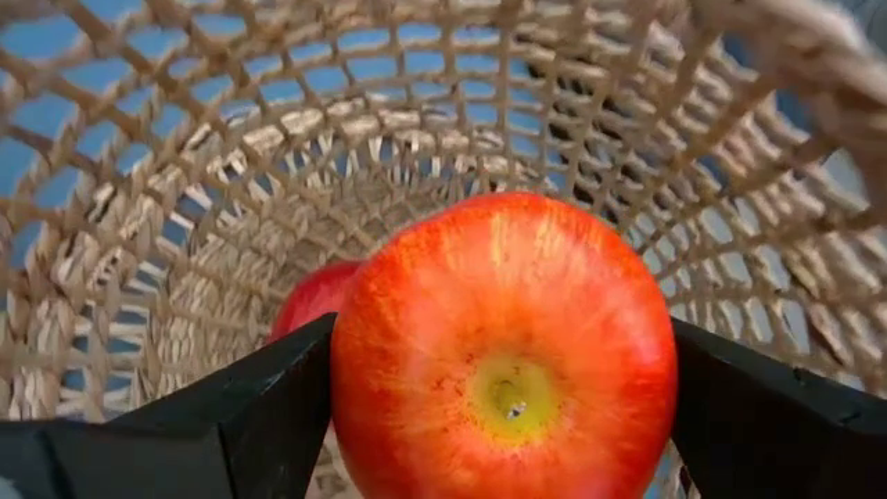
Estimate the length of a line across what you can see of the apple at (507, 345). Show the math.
Physical size: about 6.4 cm
Edge pixels: (331, 345), (674, 345)
Apparent size = 674 - 331 = 343 px
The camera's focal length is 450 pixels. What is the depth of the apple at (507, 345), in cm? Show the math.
Depth = focal length * physical size / apparent size = 450 * 6.4 / 343 = 8.4 cm
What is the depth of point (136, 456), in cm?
4.5
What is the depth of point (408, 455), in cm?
7.5
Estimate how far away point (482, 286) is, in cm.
7.7
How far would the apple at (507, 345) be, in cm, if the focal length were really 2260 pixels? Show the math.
Depth = focal length * physical size / apparent size = 2260 * 6.4 / 343 = 42.2 cm
